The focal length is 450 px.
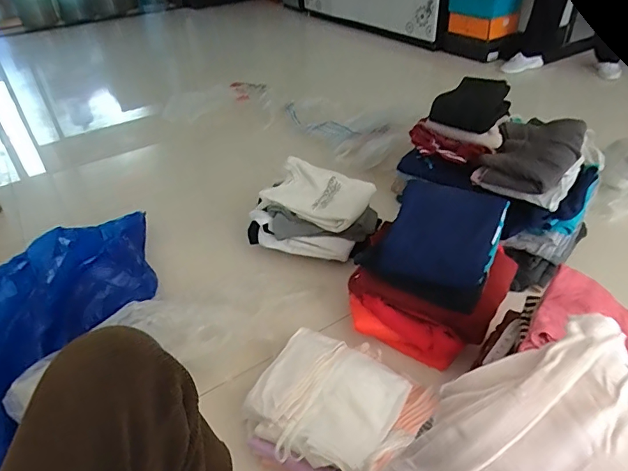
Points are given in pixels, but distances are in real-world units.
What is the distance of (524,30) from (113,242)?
2268 millimetres

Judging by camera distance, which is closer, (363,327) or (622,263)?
(363,327)

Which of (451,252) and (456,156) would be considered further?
(456,156)

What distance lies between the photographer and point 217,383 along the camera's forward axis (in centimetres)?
87.2

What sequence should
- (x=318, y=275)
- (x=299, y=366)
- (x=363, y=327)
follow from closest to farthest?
(x=299, y=366)
(x=363, y=327)
(x=318, y=275)

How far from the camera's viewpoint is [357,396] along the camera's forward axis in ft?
2.618

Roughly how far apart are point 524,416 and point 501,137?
1026 millimetres

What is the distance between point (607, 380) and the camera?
20.0cm

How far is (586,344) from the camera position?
8.27 inches

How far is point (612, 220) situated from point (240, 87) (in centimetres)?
148.4

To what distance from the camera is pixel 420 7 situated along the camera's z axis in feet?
8.488

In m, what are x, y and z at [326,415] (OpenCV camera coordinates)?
(0.021, 0.308, 0.768)

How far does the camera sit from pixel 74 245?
3.330 ft

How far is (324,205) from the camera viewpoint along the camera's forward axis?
1.099 meters

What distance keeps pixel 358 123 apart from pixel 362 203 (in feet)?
1.939

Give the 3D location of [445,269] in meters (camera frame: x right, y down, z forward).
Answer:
(0.243, 0.062, 0.829)

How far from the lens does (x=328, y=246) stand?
1.102 metres

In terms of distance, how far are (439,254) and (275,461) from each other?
0.454 meters

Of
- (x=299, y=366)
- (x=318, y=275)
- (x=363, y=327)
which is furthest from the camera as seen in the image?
(x=318, y=275)

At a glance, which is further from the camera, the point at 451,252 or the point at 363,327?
the point at 363,327

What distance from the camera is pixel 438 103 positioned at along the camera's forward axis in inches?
45.34

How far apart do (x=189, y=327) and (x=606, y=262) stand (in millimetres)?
1010

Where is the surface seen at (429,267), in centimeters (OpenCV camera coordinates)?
(21.5, 6.0, 83.5)
